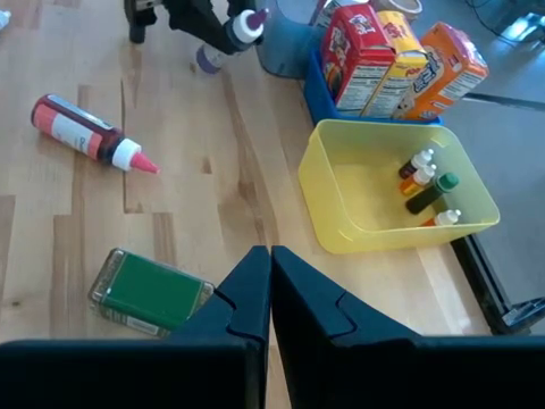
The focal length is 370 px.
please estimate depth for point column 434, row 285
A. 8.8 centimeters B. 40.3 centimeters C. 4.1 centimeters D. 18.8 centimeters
B.

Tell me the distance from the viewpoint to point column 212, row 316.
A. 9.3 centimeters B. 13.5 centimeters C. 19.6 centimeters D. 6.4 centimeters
D.

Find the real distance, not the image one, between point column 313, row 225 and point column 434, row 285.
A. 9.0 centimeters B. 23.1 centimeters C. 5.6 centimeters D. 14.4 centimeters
D.

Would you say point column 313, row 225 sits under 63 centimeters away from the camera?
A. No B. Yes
B.

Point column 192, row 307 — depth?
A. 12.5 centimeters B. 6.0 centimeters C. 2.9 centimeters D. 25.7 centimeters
D.

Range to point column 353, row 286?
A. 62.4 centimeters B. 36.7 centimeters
B.

